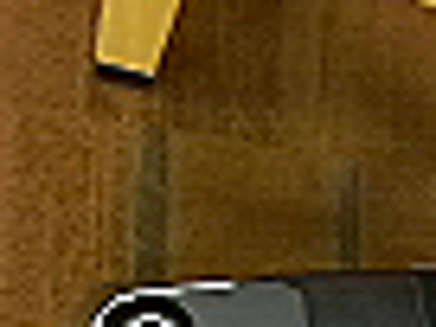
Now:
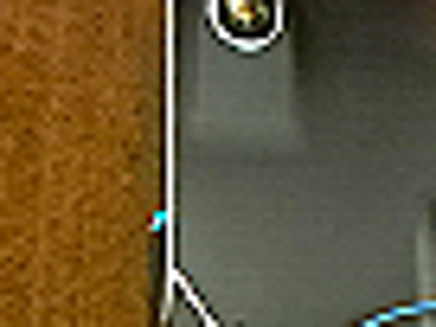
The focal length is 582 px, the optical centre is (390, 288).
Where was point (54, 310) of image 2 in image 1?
out of view
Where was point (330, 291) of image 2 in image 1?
out of view
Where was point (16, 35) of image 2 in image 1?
out of view
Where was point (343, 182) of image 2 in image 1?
out of view
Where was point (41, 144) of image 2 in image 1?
out of view
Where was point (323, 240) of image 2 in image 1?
out of view
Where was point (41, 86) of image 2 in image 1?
out of view
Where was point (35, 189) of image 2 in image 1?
out of view
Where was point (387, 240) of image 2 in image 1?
out of view
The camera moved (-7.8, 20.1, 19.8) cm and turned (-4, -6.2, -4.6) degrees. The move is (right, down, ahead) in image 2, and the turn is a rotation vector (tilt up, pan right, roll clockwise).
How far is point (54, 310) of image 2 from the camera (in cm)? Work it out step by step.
In image 1: out of view, so can't triangulate
Depth by eye ~ 65.0 cm
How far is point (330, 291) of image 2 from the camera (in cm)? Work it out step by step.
In image 1: out of view, so can't triangulate
Depth by eye ~ 43.5 cm
